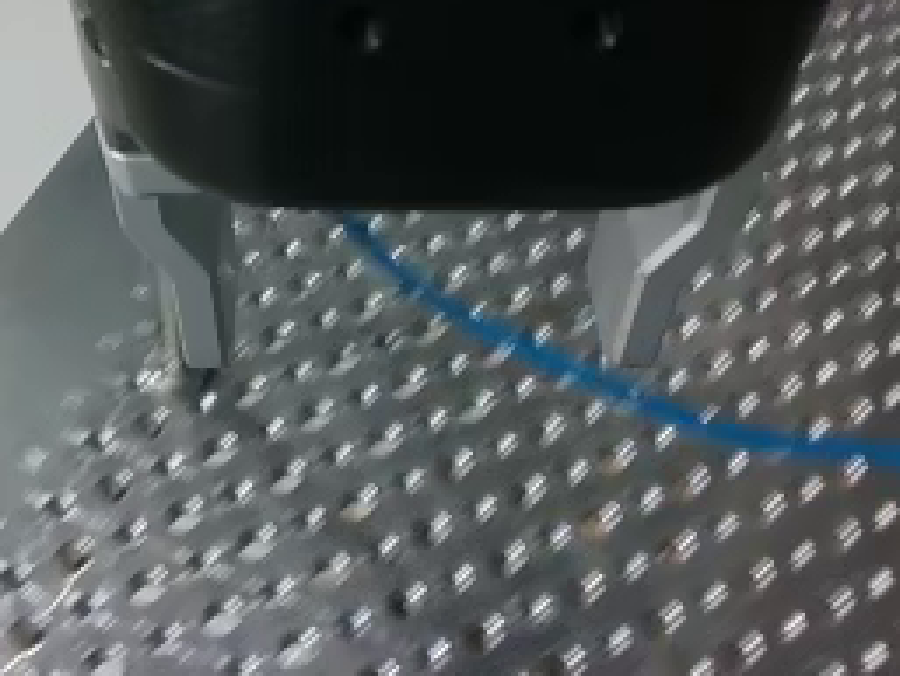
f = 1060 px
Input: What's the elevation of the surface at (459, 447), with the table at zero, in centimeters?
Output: It's 0.0 centimetres up.
